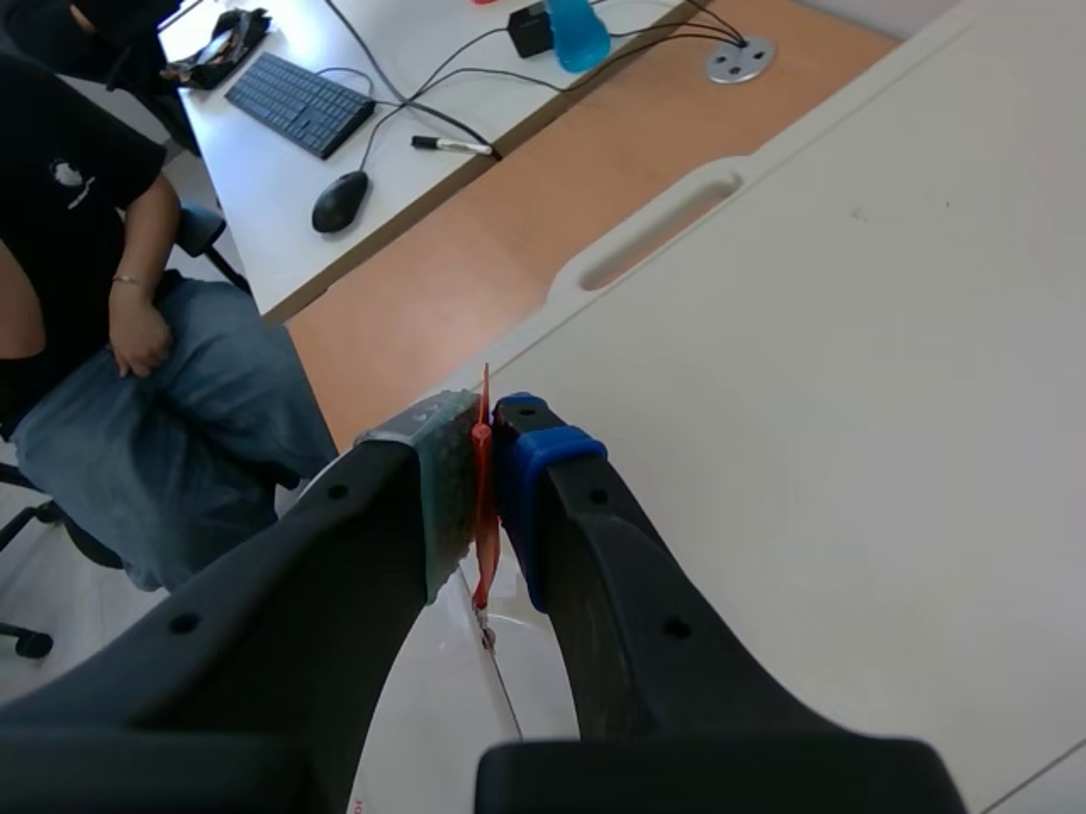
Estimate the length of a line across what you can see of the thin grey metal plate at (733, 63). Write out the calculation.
True size ~ 7.1 cm
Edges: (708, 68), (774, 52)
Apparent size = sqrt((774 - 708)**2 + (68 - 52)**2) = 68 px
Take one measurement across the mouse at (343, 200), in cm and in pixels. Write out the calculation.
True size ~ 9.5 cm
Edges: (316, 229), (367, 177)
Apparent size = sqrt((367 - 316)**2 + (229 - 177)**2) = 73 px
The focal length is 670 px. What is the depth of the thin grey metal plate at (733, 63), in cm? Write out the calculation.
Distance from the camera = focal length * true size / apparent size = 670 * 7.1 / 68 = 70.0 cm
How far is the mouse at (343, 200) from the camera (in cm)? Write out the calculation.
Distance from the camera = focal length * true size / apparent size = 670 * 9.5 / 73 = 87.2 cm
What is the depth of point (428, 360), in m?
0.679
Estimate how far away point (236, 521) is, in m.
1.100
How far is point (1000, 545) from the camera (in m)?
0.227
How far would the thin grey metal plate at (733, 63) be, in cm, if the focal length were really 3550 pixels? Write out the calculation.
Distance from the camera = focal length * true size / apparent size = 3550 * 7.1 / 68 = 370.7 cm
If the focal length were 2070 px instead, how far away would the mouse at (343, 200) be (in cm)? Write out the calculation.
Distance from the camera = focal length * true size / apparent size = 2070 * 9.5 / 73 = 269.4 cm
